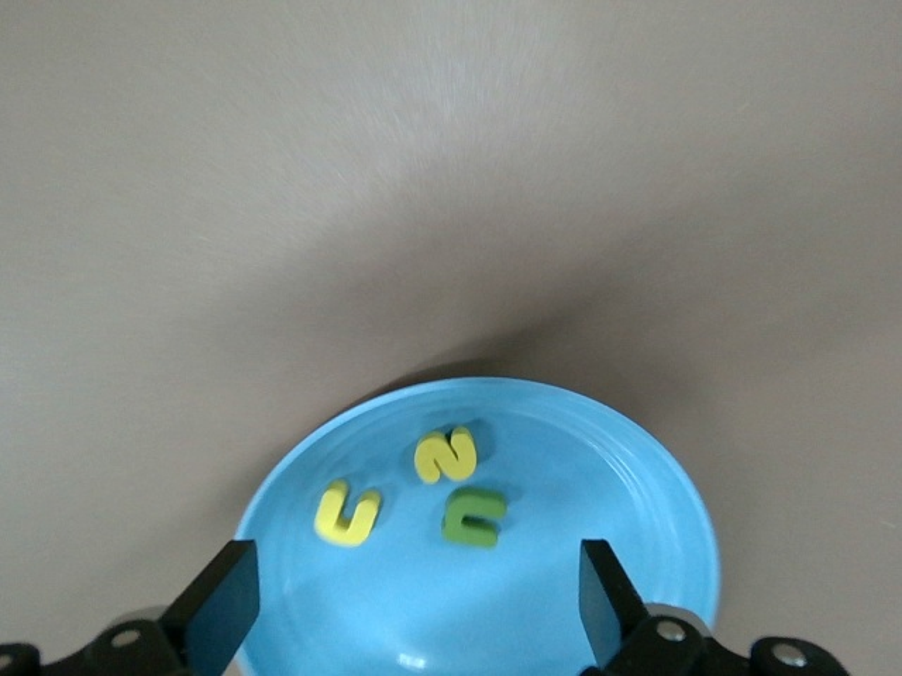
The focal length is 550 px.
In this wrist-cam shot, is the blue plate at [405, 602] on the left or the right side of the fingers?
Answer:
For the blue plate, it's left.
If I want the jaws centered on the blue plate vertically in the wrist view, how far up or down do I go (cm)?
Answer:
5.9 centimeters down in the tool frame.
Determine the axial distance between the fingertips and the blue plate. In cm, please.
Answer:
About 7.3 centimeters.
